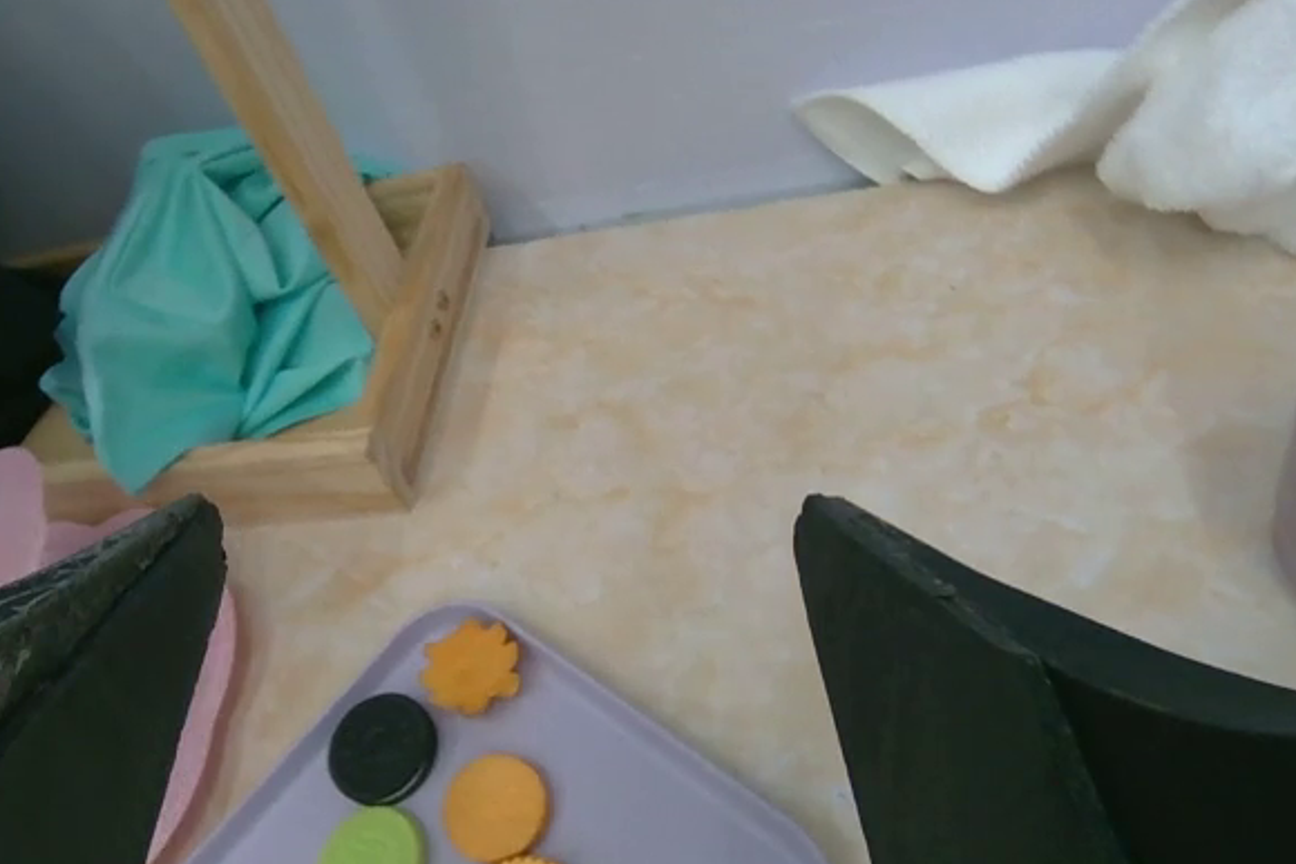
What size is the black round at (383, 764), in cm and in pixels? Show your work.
Real span ≈ 4.4 cm
Edge pixels: (383, 695), (383, 804)
Span in pixels = 804 - 695 = 109 px
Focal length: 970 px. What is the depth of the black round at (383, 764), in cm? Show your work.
Distance = focal length * real span / span in pixels = 970 * 4.4 / 109 = 39.2 cm
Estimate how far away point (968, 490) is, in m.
0.406
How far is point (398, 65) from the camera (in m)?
0.588
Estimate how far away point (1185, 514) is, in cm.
36.7
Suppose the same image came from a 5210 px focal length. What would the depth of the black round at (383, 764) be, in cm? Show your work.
Distance = focal length * real span / span in pixels = 5210 * 4.4 / 109 = 210.3 cm
